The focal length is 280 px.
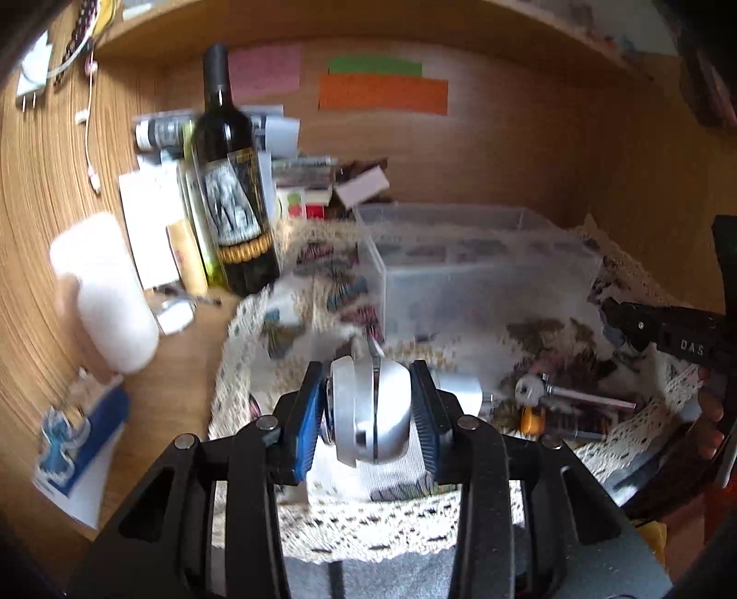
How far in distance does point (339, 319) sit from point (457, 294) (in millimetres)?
112

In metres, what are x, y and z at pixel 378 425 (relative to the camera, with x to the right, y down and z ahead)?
(0.004, 0.046, 0.095)

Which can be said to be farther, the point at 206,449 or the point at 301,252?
the point at 301,252

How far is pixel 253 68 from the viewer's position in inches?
11.74

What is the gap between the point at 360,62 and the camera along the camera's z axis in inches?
12.58

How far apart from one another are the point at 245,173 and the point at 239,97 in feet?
0.722

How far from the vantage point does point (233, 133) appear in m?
0.217

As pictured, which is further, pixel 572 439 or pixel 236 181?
pixel 236 181

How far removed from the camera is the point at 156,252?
11.06 inches

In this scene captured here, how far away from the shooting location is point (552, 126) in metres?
0.390

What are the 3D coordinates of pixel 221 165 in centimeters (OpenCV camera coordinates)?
(-14.0, -12.6, 22.2)

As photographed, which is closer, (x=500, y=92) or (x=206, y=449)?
(x=206, y=449)

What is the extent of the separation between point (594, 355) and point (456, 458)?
0.839ft

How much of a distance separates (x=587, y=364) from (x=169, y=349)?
0.422m

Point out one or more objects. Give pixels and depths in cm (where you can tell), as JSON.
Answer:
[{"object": "clear bin", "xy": [479, 272]}, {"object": "wine bottle", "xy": [231, 184], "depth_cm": 23.6}]

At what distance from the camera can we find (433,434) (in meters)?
0.072

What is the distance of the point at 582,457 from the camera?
0.441 ft

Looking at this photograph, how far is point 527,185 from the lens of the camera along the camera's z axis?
0.465m
